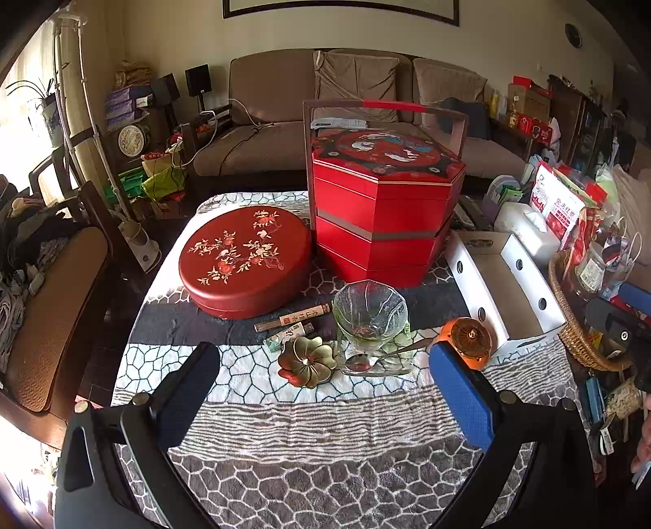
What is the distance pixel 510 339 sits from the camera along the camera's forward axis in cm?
28.9

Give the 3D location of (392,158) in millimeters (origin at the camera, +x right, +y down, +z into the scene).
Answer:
(99, -169, 334)

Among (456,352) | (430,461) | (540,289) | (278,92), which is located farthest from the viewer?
(278,92)

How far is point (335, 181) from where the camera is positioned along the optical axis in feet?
1.097

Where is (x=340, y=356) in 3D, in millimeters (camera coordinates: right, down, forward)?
(23, 123, 355)

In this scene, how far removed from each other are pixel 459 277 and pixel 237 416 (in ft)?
1.479

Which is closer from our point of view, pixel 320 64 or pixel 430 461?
pixel 430 461

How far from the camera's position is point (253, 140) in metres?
1.065

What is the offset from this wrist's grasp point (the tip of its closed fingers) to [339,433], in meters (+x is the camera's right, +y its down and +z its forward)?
(0.019, 0.174, 0.149)

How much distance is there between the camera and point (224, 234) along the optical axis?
46.6 cm

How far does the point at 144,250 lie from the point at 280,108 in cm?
115.9

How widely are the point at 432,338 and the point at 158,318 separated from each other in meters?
0.496

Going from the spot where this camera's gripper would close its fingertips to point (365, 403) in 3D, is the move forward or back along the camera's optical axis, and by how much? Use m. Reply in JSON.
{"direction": "forward", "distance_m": 0.178}

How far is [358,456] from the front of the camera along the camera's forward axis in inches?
10.08

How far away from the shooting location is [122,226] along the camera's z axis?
0.951 m

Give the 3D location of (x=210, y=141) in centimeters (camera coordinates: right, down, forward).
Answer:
(-61.7, -70.8, 111.9)

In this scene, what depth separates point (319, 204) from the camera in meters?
0.387

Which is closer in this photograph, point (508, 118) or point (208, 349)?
point (208, 349)

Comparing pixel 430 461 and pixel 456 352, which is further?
pixel 430 461

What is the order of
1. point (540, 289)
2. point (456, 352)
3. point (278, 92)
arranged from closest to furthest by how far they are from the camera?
point (456, 352)
point (540, 289)
point (278, 92)

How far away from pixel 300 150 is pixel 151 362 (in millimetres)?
1021

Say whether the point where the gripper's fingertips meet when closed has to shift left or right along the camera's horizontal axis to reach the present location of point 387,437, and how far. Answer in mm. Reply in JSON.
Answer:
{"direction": "right", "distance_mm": 82}

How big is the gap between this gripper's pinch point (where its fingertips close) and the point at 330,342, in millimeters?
256

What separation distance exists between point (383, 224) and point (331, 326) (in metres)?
0.179

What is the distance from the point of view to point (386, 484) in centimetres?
22.5

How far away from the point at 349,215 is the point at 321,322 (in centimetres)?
17.4

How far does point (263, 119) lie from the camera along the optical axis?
4.441 ft
